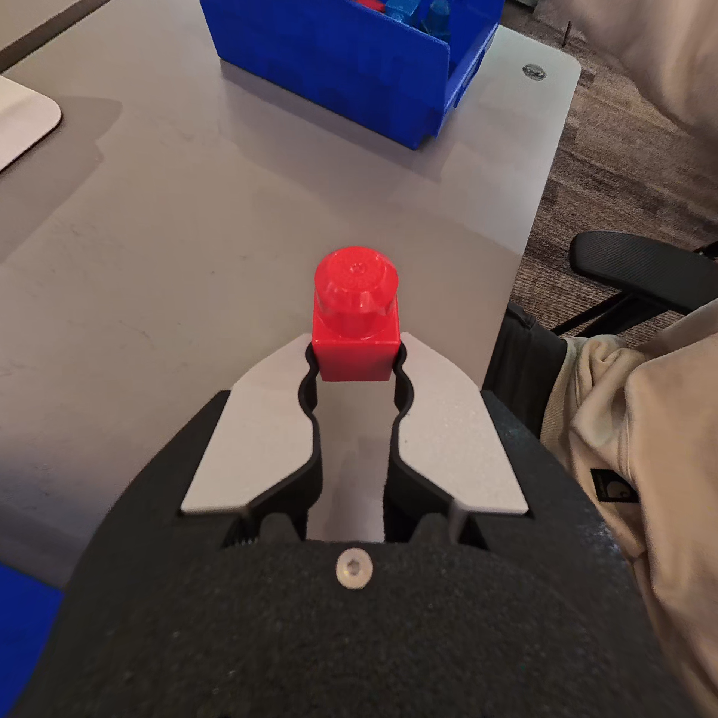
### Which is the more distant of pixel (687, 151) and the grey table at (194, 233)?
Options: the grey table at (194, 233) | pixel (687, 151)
pixel (687, 151)

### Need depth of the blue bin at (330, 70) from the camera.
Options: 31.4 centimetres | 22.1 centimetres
31.4 centimetres

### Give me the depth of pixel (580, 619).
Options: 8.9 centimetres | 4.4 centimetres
4.4 centimetres

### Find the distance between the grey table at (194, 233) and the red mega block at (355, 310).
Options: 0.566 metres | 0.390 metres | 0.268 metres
0.268 metres

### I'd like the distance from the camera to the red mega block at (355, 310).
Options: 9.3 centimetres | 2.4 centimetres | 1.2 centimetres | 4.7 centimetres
9.3 centimetres

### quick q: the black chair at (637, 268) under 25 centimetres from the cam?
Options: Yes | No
No

